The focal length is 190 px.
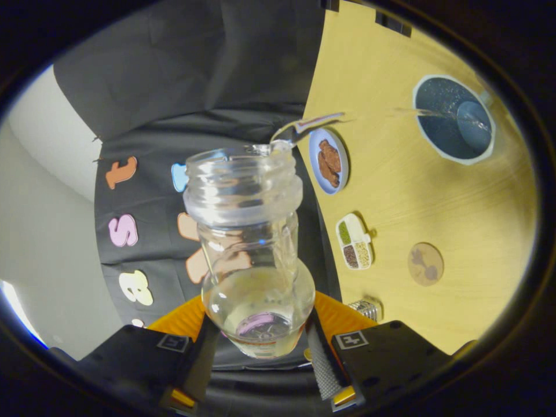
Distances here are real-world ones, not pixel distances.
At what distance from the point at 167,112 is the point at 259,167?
1252 mm

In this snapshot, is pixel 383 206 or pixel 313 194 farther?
pixel 313 194

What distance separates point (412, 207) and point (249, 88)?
1006 mm

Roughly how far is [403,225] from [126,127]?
5.140ft

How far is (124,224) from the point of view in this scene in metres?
0.805

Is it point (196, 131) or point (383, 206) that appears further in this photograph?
point (196, 131)

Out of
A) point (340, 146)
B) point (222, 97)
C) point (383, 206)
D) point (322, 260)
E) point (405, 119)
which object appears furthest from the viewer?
point (222, 97)

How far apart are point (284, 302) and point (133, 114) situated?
1418mm

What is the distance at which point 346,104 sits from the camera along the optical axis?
0.334 meters

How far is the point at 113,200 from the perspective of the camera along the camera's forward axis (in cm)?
84.8

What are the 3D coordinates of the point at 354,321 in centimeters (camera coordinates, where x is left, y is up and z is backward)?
(-4.5, -7.3, -8.3)

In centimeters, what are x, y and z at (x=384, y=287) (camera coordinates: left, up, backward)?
(-23.0, -18.7, -32.3)

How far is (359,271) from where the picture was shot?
43.0 centimetres

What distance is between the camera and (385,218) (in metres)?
0.316

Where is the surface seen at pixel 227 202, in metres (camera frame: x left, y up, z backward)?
(0.018, 0.002, -0.066)

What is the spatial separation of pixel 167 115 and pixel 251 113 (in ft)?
1.784

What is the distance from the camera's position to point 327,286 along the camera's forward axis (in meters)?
0.716

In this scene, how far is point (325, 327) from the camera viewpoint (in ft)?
0.268

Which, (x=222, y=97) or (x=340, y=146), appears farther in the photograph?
(x=222, y=97)

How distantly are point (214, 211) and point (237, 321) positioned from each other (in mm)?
71

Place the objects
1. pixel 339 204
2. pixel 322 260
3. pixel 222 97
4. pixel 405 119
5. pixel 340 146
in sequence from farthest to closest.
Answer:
1. pixel 222 97
2. pixel 322 260
3. pixel 339 204
4. pixel 340 146
5. pixel 405 119

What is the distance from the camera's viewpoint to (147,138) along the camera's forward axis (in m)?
0.917

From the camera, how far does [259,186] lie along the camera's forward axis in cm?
6.8
